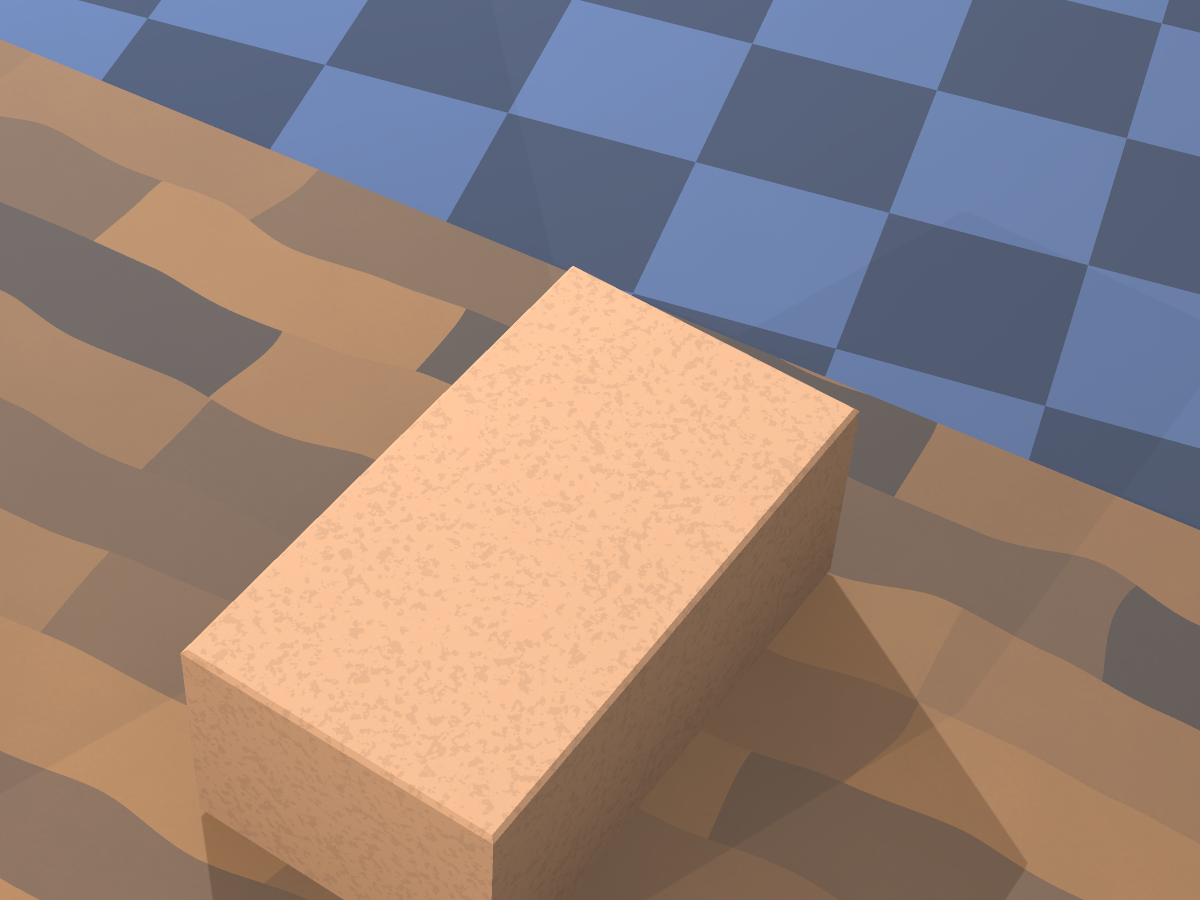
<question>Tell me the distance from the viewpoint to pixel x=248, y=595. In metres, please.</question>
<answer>Approximately 0.393 meters</answer>
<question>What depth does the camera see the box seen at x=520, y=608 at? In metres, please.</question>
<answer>Approximately 0.394 meters</answer>
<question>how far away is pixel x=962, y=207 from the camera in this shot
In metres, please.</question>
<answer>Approximately 0.527 meters</answer>
